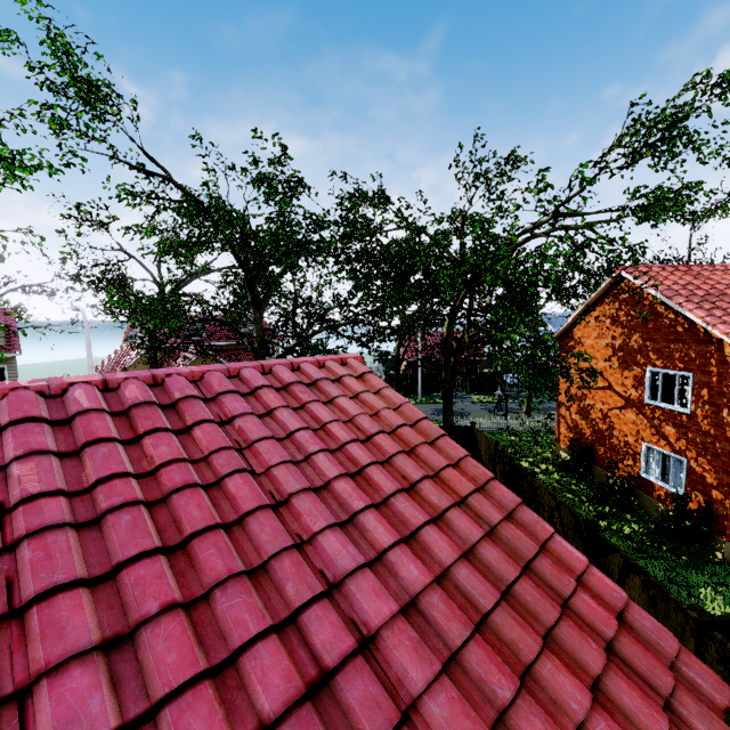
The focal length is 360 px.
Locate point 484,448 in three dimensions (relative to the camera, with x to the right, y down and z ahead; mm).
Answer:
(5756, 4048, 17625)

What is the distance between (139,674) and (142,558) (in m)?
0.75

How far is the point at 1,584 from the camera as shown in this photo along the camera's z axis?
247cm

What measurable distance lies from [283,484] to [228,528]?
2.31 ft

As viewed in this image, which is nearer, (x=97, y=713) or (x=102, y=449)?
(x=97, y=713)

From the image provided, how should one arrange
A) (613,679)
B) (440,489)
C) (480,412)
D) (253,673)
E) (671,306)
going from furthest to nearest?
1. (480,412)
2. (671,306)
3. (440,489)
4. (613,679)
5. (253,673)

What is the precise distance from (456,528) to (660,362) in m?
13.9

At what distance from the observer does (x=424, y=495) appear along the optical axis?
183 inches

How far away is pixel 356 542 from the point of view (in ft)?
12.3

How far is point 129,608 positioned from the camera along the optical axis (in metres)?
2.58

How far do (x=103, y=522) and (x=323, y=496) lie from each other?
6.64 feet

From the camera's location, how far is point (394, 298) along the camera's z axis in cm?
1402

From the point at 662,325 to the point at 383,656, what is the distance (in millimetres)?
15806

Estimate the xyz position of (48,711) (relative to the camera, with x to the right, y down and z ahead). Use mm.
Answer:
(-1770, 1936, 2041)

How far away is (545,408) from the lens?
3450 cm

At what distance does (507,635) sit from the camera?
3.43 meters

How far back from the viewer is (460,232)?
15.8 metres

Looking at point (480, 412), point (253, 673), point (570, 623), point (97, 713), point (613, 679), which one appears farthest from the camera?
point (480, 412)

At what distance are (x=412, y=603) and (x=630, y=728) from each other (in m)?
2.09

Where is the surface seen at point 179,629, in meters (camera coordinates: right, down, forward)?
(-1.30, 1.85, 2.55)

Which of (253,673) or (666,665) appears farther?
(666,665)

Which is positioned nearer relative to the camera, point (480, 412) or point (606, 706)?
point (606, 706)

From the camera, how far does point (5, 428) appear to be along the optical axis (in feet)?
11.3
